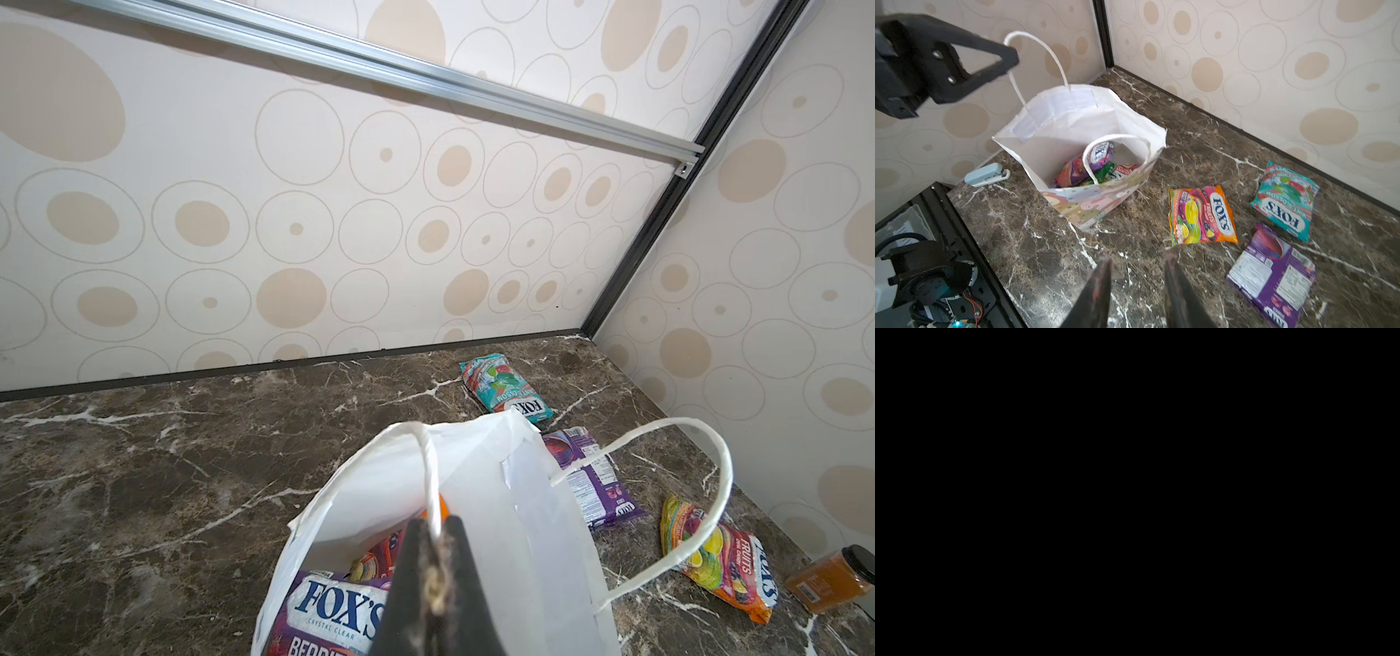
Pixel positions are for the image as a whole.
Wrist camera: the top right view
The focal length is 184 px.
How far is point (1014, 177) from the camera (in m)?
0.548
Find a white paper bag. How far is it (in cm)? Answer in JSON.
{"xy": [1060, 122], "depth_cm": 32.9}
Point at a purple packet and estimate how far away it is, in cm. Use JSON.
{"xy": [1273, 273], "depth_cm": 36.7}
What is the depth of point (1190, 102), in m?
0.691
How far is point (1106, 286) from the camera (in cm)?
8.5
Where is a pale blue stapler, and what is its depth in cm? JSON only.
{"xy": [987, 174], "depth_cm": 50.9}
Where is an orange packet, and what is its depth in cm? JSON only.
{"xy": [1201, 217], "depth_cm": 42.4}
